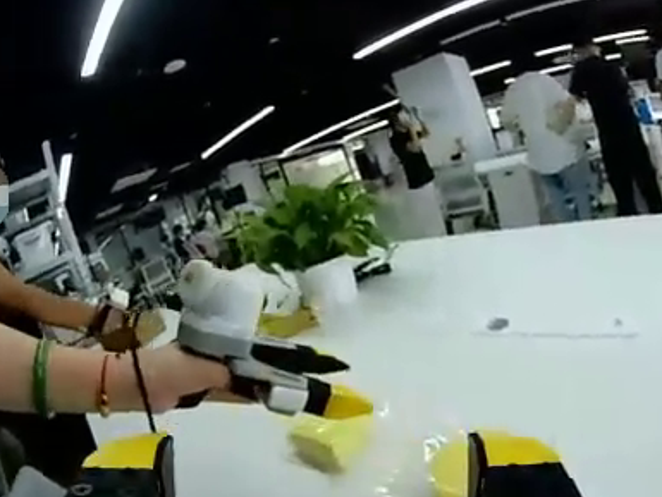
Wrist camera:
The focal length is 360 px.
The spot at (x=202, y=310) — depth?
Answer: Approx. 0.272 m.
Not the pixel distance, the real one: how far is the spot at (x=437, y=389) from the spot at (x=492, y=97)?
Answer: Approx. 6.264 m.
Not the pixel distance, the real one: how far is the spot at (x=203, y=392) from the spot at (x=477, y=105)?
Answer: Approx. 5.594 m.
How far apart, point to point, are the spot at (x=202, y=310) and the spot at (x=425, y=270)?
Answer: Approx. 0.796 m.
